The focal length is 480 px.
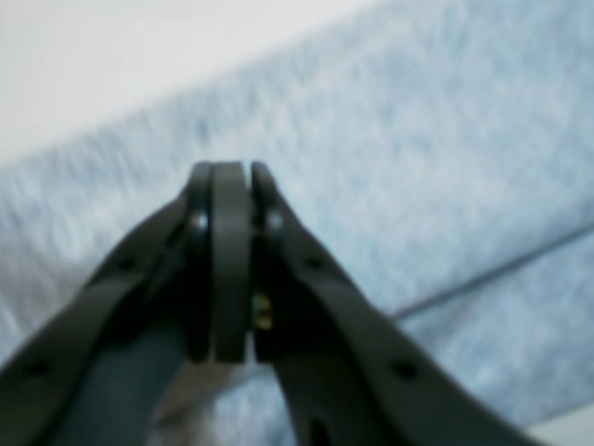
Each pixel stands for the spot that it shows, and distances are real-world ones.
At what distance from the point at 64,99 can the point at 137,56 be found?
3.3cm

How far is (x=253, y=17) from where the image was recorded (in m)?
0.17

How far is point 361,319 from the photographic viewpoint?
0.07 m

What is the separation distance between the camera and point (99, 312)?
0.07 meters

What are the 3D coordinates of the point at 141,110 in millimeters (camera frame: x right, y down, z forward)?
(-59, -43, 172)

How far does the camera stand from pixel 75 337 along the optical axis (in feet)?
0.21

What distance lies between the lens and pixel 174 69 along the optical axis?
0.561 feet

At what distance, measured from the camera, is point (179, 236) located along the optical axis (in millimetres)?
97

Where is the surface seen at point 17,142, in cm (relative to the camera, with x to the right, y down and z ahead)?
(-11.0, -3.2, 17.1)

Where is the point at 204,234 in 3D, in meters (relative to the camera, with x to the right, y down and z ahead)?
(-0.020, 0.002, 0.098)

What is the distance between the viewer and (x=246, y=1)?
169mm

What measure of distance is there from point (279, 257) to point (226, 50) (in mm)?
108

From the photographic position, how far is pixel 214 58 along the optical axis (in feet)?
0.56

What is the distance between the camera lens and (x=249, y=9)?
16.9cm
